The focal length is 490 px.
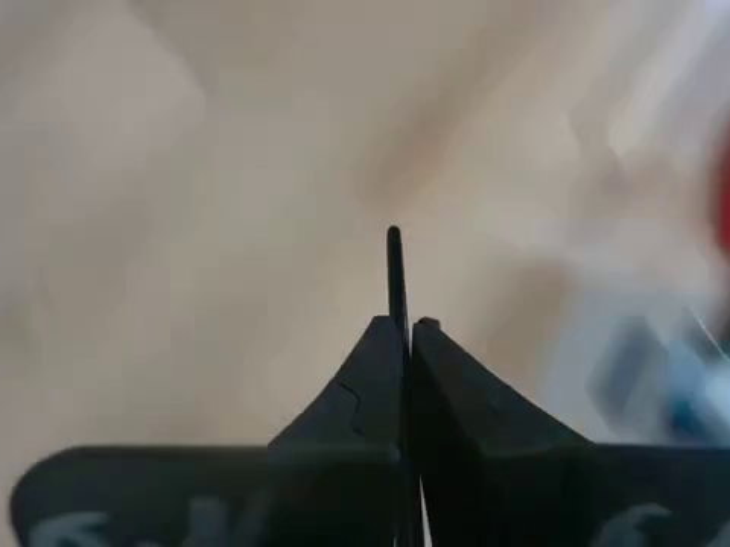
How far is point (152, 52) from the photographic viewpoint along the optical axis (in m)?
0.167

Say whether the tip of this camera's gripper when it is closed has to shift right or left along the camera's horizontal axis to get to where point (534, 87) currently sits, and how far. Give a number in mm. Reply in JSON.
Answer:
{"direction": "right", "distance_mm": 82}

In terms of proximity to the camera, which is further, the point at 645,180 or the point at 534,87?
the point at 645,180

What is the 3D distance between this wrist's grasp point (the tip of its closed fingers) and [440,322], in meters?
0.148

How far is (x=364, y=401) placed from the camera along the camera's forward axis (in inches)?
2.73

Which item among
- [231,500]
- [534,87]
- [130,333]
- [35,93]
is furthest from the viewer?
[534,87]

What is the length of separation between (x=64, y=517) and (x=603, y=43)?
342 millimetres

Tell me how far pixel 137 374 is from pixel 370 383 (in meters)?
0.137

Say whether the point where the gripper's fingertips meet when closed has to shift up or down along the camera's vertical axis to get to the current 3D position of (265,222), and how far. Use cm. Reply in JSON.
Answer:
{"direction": "up", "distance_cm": 4.0}

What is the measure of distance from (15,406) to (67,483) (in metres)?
0.162

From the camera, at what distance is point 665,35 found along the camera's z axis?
1.071 feet

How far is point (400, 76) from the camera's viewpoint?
0.726 ft

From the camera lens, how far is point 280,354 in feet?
0.692

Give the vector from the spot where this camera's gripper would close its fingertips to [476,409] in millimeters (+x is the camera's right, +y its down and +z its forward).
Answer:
(6, 0, -41)

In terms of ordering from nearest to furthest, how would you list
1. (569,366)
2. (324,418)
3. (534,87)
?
(324,418)
(534,87)
(569,366)

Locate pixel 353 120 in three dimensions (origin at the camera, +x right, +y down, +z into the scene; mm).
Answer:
(-5, -66, 212)

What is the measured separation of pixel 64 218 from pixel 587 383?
1.062 ft

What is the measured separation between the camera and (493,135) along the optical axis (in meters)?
0.257

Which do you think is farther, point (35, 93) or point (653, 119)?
point (653, 119)

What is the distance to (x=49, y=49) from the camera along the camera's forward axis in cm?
15.1

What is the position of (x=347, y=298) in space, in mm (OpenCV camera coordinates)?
(-8, 11, 225)

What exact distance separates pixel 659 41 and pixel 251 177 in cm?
29.5

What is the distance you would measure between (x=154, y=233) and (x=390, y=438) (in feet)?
0.473

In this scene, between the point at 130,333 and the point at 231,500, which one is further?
the point at 130,333

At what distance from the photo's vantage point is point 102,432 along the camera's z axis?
0.176m

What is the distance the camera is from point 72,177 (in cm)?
16.0

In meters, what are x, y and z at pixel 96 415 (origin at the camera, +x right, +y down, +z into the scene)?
(-0.096, 0.051, 0.175)
